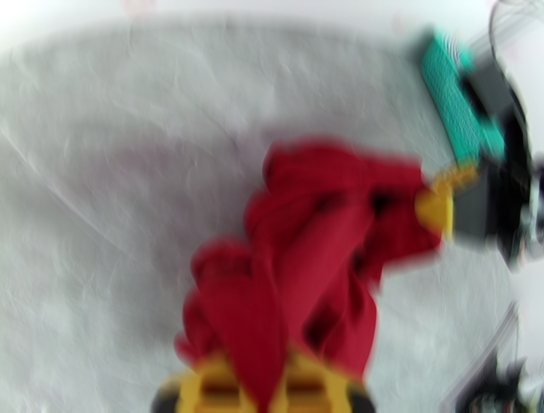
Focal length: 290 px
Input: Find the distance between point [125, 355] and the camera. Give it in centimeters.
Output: 21.5 centimetres.
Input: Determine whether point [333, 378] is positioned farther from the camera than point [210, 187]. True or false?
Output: False.
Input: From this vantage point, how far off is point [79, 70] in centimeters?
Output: 25.4 centimetres.
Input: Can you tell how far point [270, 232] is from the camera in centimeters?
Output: 20.9 centimetres.
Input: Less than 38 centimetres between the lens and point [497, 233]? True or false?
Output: True.
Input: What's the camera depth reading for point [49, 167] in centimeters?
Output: 22.4 centimetres.
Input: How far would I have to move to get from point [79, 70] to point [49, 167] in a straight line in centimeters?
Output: 13.0 centimetres.
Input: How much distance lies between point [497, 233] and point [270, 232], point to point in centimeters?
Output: 18.5 centimetres.
